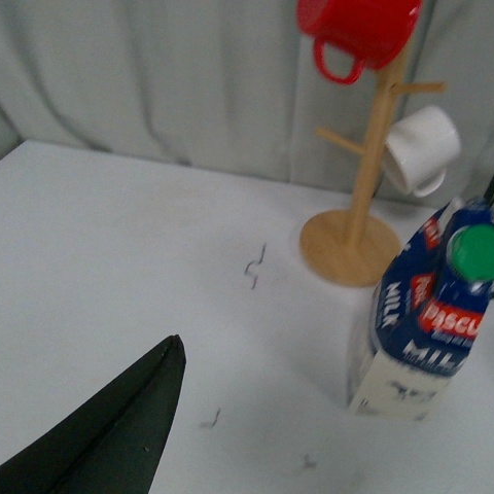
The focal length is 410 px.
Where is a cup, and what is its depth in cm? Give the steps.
Position in the image: (423, 143)
Endpoints: (385, 173), (457, 133)
Size in the image = sqrt((457 - 385)**2 + (173 - 133)**2) = 82 px
Actual size ~ 8.8 cm
Distance from the camera = focal length * actual size / size in the image = 410 * 8.8 / 82 = 44.0 cm
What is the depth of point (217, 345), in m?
0.404
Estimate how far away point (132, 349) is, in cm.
39.3
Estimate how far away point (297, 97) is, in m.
0.464
